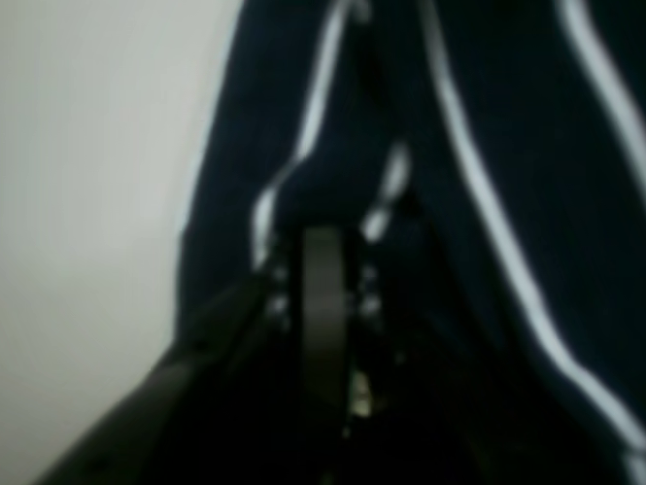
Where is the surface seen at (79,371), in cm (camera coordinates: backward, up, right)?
(-16.2, -4.1, -7.7)

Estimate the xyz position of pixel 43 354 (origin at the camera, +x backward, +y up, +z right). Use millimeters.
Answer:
(-164, -36, -89)

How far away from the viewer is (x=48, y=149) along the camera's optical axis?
0.17 m

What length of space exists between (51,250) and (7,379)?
0.146ft

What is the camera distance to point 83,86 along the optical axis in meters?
0.17

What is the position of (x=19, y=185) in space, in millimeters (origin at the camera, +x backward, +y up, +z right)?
(-170, 18, -98)

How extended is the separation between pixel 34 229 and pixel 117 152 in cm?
3.7

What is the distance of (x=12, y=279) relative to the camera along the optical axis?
0.550 ft

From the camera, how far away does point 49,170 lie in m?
0.17

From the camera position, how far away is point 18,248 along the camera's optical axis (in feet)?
0.55

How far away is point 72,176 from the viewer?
0.17 meters

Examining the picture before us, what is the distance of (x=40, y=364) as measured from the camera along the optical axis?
164 mm

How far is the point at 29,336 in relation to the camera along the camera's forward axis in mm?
165

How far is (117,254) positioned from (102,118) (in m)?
0.04

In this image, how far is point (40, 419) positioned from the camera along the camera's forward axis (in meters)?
0.16
